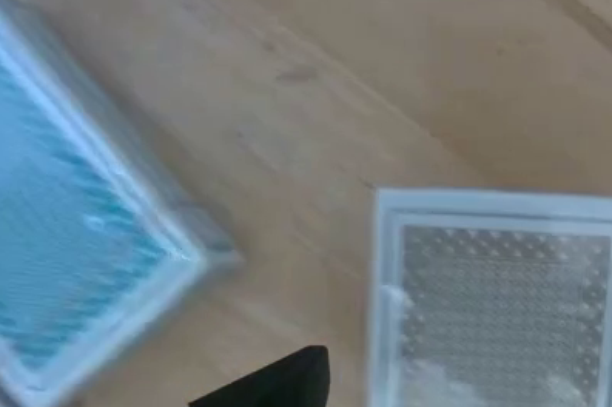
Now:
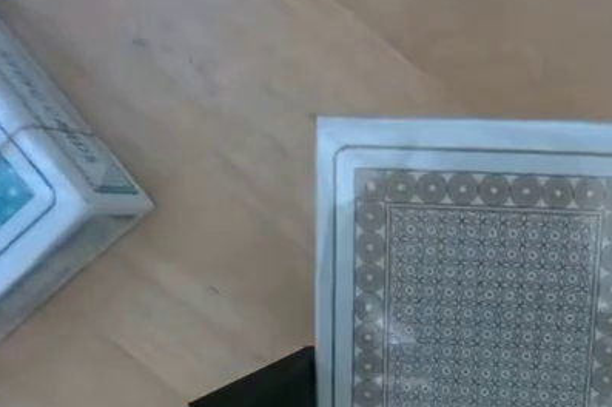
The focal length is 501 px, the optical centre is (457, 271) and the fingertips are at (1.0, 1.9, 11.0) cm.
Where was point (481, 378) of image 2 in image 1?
[494, 380]
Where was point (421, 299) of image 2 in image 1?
[451, 323]
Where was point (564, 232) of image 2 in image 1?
[557, 275]
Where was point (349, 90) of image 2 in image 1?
[392, 161]
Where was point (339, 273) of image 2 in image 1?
[394, 306]
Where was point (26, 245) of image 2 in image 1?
[161, 294]
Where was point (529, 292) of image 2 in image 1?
[530, 318]
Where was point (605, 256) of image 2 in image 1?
[585, 293]
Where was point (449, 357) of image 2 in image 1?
[471, 365]
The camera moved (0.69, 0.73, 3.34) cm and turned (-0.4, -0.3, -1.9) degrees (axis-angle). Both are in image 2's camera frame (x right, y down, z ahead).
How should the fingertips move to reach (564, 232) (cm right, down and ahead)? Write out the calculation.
Match in image 1: (557, 275)
Lens distortion: small
Corrected for the turn = (557, 275) rotated by (0.4, 0.3, 1.9) degrees = (560, 275)
Disparity in y = 275 − 232 = 43 px
Pixels from centre = 275 − 271 = 4 px
Depth = (focal length × move down − pixels from centre × move ahead) ÷ disparity = (501 × 0.73 − 4 × 3.34) ÷ 43 = (365.73 − 13.36) ÷ 43 = 352.37 ÷ 43 = 8.2 cm
Right of the camera = (x − centre x) × depth ÷ focal length = (564 − 457) × 8.2 ÷ 501 = 1.8 cm
Down from the camera = (y − centre y) × depth ÷ focal length = (232 − 271) × 8.2 ÷ 501 = -0.6 cm
From the fingertips = (right, down, depth) − fingertips = (1.8, -0.6, 8.2) − (1.0, 1.9, 11.0) = (0.8, -2.5, -2.8) cm
Between the fingers? no
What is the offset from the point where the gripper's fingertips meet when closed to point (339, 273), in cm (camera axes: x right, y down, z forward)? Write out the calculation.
Match in image 1: (394, 306)
Lens distortion: small
Corrected for the turn = (394, 306) rotated by (0.4, 0.3, 1.9) degrees = (396, 300)
Disparity in x = 396 − 339 = 57 px
Pixels from centre = 396 − 457 = -61 px
Depth = (focal length × move right − pixels from centre × move ahead) ÷ disparity = (501 × 0.69 − (-61) × 3.34) ÷ 57 = (345.69 − (-203.74)) ÷ 57 = 549.43 ÷ 57 = 9.6 cm
Right of the camera = (x − centre x) × depth ÷ focal length = (339 − 457) × 9.6 ÷ 501 = -2.3 cm
Down from the camera = (y − centre y) × depth ÷ focal length = (273 − 271) × 9.6 ÷ 501 = 0.0 cm
From the fingertips = (right, down, depth) − fingertips = (-2.3, 0.0, 9.6) − (1.0, 1.9, 11.0) = (-3.3, -1.9, -1.4) cm
Between the fingers? no
